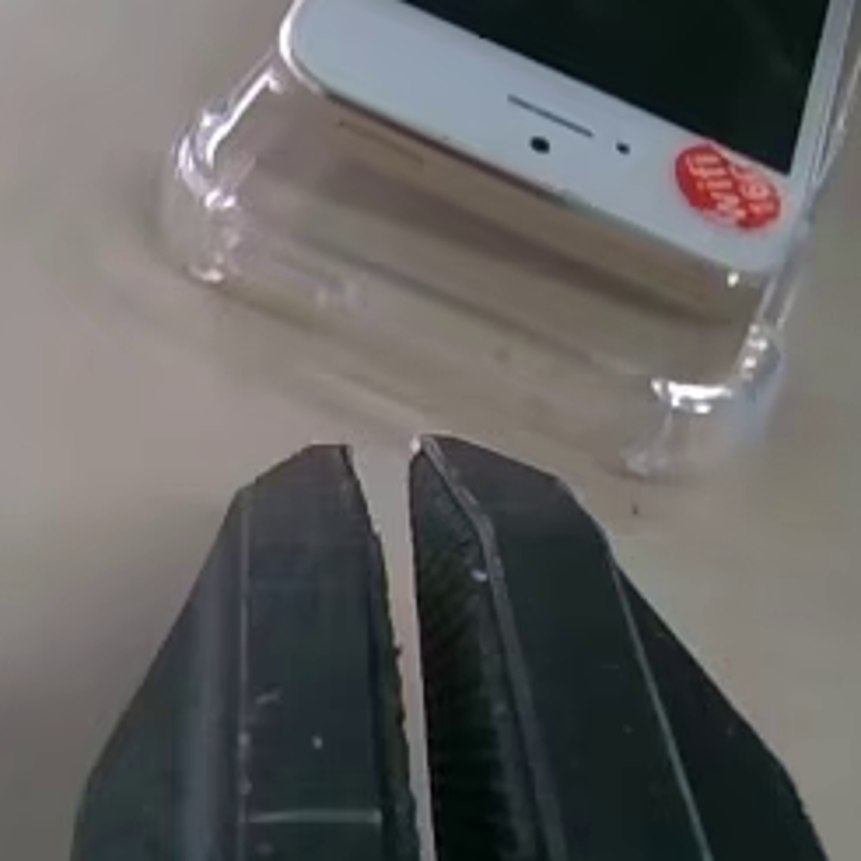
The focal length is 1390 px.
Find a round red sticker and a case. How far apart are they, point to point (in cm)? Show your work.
Round red sticker: at (733, 194), depth ≈ 13.4 cm
Case: at (439, 306), depth ≈ 13.1 cm
Offset across the image ≈ 3.1 cm
Depth offset = 13.4 - 13.1 = 0.3 cm
Total distance = √(offset across the image² + depth offset²) = √(3.1² + 0.3²) = 3.1 cm
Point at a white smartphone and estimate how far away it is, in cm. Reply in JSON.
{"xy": [579, 1], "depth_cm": 14.7}
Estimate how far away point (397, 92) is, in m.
0.136
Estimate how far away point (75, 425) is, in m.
0.117
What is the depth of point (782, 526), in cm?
12.0
